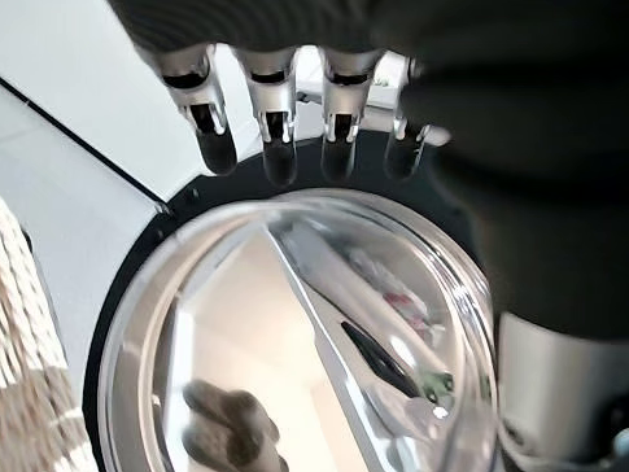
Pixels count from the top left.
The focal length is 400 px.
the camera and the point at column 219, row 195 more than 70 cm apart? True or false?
false
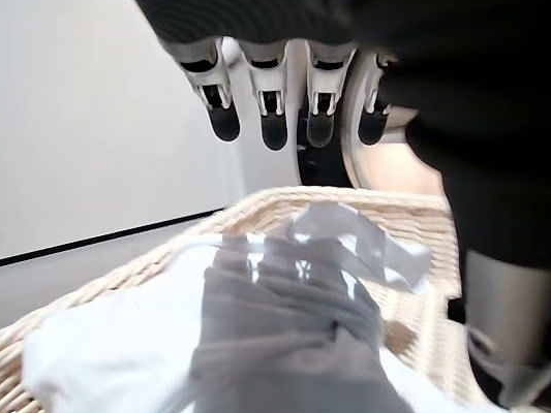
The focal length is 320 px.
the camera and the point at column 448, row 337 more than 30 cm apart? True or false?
false
